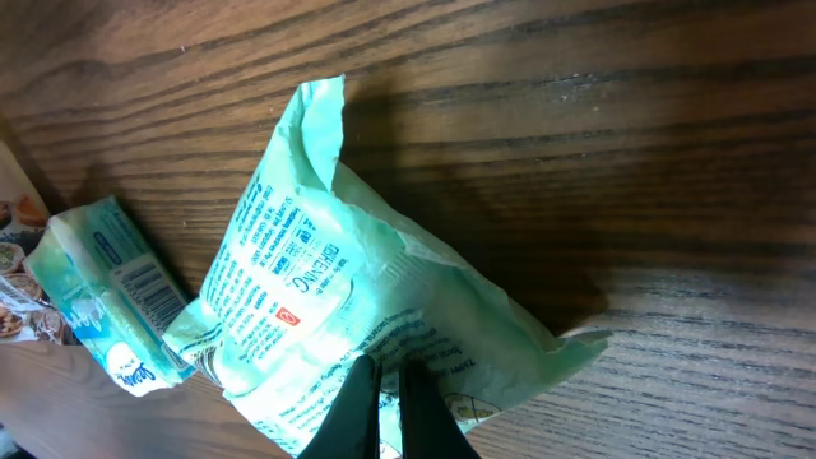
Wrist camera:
fingertips—the green packet at <335, 284> distance? Spell it out.
Answer: One inch.
